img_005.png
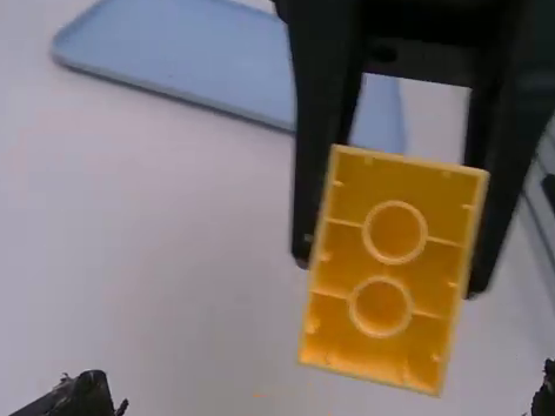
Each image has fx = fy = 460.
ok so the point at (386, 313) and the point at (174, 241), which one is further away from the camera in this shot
point at (174, 241)
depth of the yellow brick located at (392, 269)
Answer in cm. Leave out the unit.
9.5
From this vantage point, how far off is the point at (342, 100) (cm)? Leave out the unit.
9.7
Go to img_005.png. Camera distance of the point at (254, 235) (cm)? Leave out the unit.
36.5
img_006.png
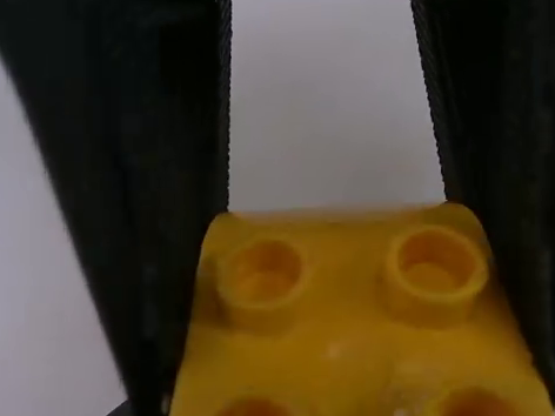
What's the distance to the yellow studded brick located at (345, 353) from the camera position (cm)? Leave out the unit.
4.7
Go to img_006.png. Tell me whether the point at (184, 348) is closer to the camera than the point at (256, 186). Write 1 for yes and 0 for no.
1
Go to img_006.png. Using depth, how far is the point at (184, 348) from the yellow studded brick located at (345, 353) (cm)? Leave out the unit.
1.7
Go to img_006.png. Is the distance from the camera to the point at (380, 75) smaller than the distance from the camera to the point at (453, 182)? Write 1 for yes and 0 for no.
0
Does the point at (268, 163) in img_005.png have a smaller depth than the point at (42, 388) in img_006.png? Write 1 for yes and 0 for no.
0
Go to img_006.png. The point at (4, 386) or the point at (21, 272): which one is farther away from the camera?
point at (21, 272)
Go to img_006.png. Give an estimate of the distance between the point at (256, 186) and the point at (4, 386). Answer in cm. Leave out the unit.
8.4
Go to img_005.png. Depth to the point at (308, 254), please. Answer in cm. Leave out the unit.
9.9
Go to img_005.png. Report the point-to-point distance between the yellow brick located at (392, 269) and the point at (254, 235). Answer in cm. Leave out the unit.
27.4
